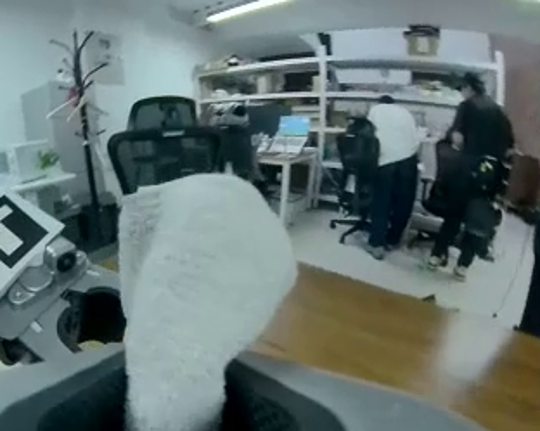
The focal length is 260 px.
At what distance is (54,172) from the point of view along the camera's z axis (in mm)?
1288

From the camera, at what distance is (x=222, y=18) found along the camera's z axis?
279.2cm

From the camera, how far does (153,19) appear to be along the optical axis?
266.7cm

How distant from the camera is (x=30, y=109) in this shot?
1.49 meters

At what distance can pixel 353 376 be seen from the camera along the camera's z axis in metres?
0.36

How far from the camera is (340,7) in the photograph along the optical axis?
10.233 feet

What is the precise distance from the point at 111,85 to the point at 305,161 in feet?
8.03

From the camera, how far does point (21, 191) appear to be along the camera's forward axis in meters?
1.08

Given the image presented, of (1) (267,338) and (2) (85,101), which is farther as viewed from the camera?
(2) (85,101)

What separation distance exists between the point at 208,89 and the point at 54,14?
2.41m

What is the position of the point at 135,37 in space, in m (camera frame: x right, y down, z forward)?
(-1.445, -2.189, 2.470)

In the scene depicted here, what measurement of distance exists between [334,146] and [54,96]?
317.6 centimetres

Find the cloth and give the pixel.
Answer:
(199,289)

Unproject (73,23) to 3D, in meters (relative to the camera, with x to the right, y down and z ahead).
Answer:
(-1.802, -2.017, 1.753)

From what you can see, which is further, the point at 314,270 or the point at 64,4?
the point at 64,4

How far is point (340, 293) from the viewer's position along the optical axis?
0.56 m

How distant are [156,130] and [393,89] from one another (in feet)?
10.91

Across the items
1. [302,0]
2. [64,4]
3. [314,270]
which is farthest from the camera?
[302,0]
